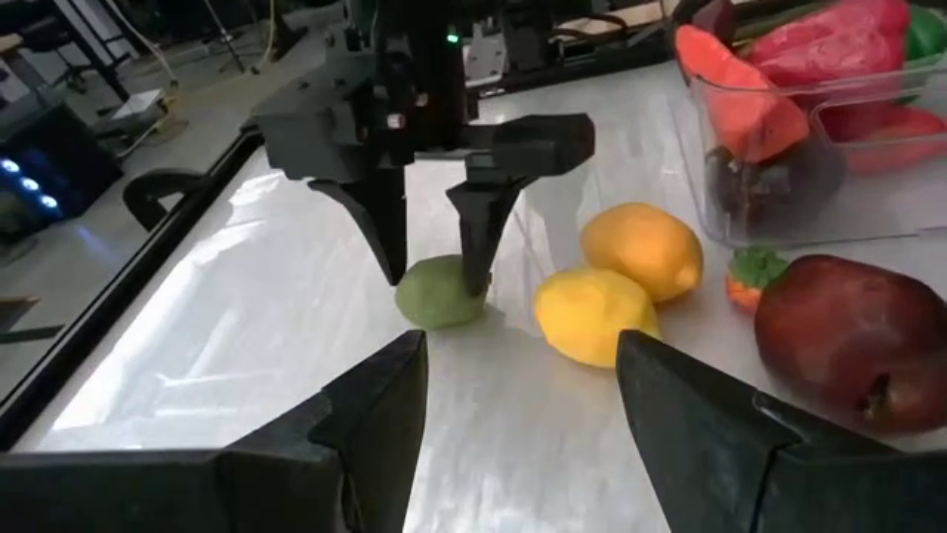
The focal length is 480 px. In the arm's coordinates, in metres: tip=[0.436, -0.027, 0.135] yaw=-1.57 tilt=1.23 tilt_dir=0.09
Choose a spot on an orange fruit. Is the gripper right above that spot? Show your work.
Orange fruit: at (645, 247)
Spot straight below the gripper: below the picture
Error right in the picture ≈ 0.058 m
Error up in the picture ≈ 0.124 m
Picture right, in the arm's axes = (cos(yaw), sin(yaw)) = (cos(-1.57), sin(-1.57)) = (0.001, -1.000)
Picture up, in the arm's axes = (-sin(yaw), cos(yaw)) = (1.000, 0.001)
Move = error right * picture right + error up * picture up = 0.058 * (0.001, -1.000) + 0.124 * (1.000, 0.001) = (0.124, -0.058) m
Goal = tip + move = (0.436, -0.027) + (0.124, -0.058) = (0.560, -0.085) m
Distance to move = sqrt(0.124^2 + (-0.058)^2) = 0.137 m
Lined up (within 0.02 m)? 0.137 >= 0.02, so no
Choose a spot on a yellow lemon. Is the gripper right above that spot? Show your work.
Yellow lemon: at (594, 314)
Spot straight below the gripper: below the picture
Error right in the picture ≈ 0.025 m
Error up in the picture ≈ 0.091 m
Picture right, in the arm's axes = (cos(yaw), sin(yaw)) = (cos(-1.57), sin(-1.57)) = (0.001, -1.000)
Picture up, in the arm's axes = (-sin(yaw), cos(yaw)) = (1.000, 0.001)
Move = error right * picture right + error up * picture up = 0.025 * (0.001, -1.000) + 0.091 * (1.000, 0.001) = (0.091, -0.025) m
Goal = tip + move = (0.436, -0.027) + (0.091, -0.025) = (0.527, -0.052) m
Distance to move = sqrt(0.091^2 + (-0.025)^2) = 0.094 m
Lined up (within 0.02 m)? 0.094 >= 0.02, so no
